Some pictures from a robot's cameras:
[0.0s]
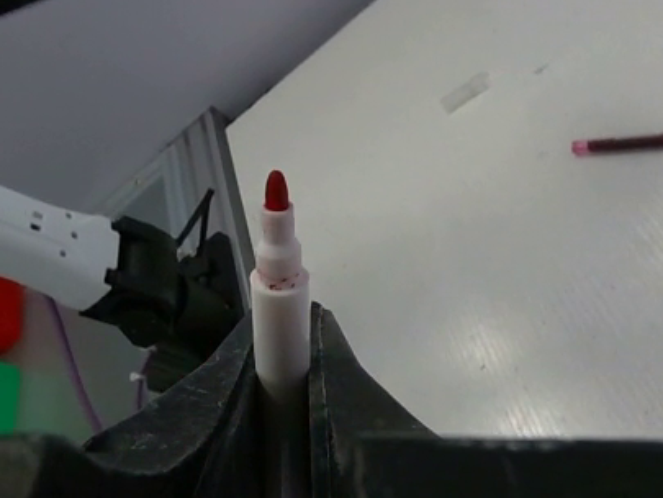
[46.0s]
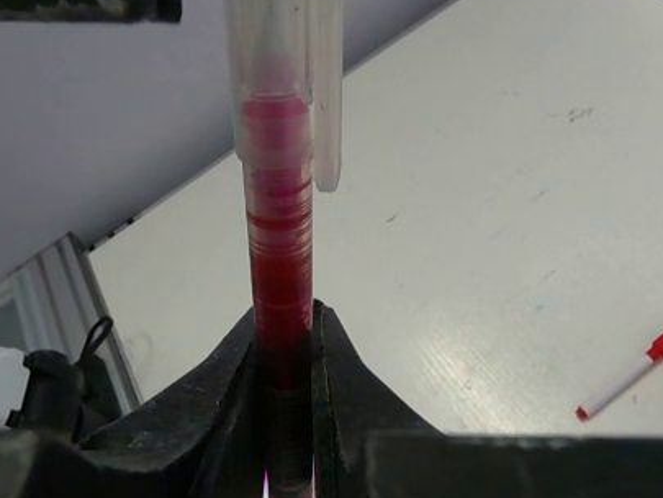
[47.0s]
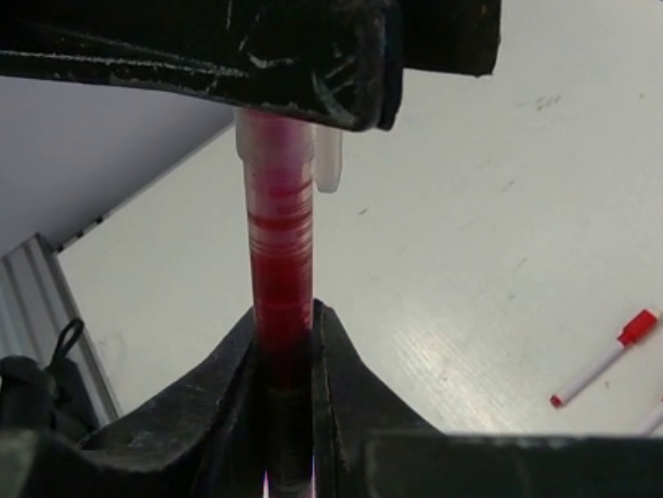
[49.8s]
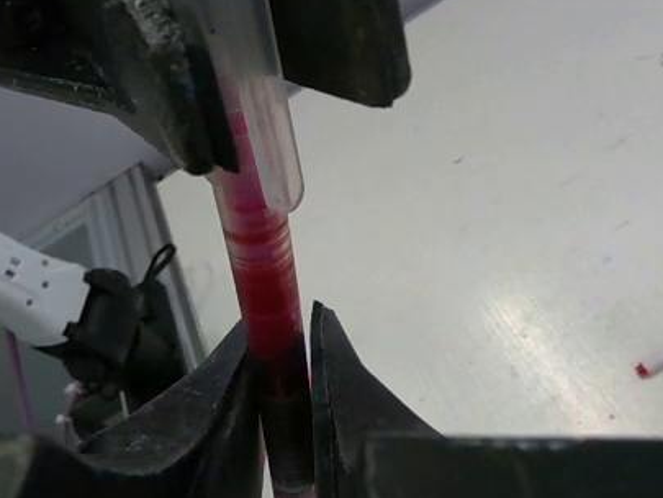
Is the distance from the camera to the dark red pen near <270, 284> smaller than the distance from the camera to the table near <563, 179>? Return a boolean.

True

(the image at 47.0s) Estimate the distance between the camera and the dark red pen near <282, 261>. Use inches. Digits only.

3.8

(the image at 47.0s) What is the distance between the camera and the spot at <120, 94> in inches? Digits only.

28.5

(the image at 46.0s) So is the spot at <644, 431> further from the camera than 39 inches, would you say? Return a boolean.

False

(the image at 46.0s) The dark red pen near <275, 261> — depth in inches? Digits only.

3.7

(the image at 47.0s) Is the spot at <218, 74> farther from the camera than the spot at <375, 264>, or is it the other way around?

spot at <375, 264>

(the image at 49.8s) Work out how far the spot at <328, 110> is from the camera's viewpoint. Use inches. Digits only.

29.3

